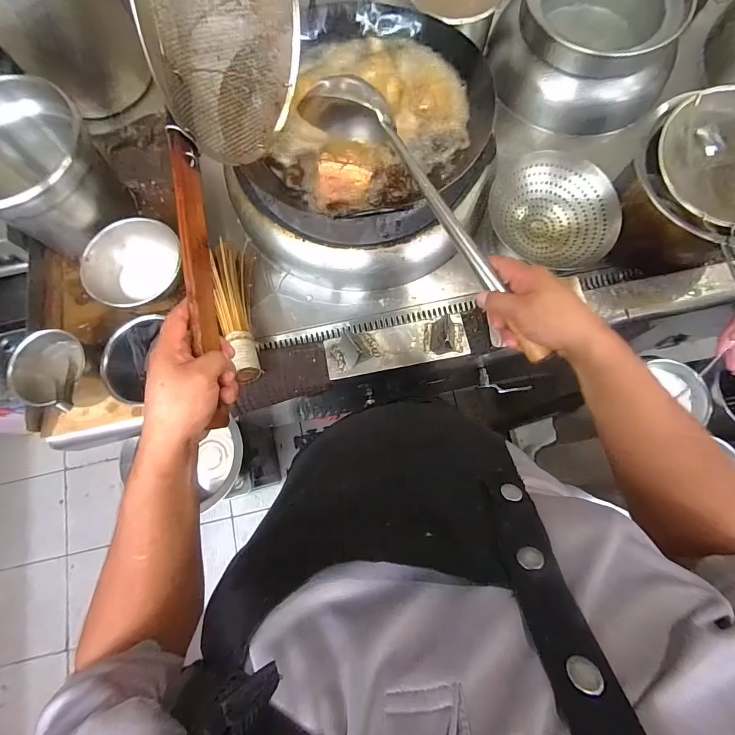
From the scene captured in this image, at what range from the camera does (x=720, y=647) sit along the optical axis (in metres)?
0.17

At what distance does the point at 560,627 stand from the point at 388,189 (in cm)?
59.8

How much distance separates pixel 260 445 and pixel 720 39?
1.56 meters

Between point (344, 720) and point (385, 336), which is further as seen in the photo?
point (385, 336)

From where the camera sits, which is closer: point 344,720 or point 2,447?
point 344,720

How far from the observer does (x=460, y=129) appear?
615 mm

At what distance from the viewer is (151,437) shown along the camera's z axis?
326 millimetres

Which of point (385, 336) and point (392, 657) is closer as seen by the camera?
point (392, 657)

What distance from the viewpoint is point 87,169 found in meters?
0.59

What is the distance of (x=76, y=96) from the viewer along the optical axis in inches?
29.65

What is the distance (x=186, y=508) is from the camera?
0.36 metres

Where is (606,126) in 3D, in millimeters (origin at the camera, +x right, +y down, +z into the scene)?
(509, -513, 783)

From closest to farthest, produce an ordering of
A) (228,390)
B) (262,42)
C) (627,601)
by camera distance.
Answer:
1. (627,601)
2. (228,390)
3. (262,42)

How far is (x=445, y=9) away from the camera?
31.25 inches

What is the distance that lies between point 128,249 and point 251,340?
299mm

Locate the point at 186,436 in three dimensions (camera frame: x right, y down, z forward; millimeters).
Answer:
(-167, 64, 339)

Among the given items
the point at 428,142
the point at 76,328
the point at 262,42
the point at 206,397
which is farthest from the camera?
the point at 76,328

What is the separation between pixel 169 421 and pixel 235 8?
21.15 inches

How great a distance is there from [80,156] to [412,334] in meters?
0.61

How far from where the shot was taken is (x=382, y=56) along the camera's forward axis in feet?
2.19

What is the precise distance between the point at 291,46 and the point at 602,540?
699 mm

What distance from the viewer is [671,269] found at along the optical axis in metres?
0.68

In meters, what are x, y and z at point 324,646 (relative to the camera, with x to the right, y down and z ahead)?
(-0.023, 0.148, 0.196)
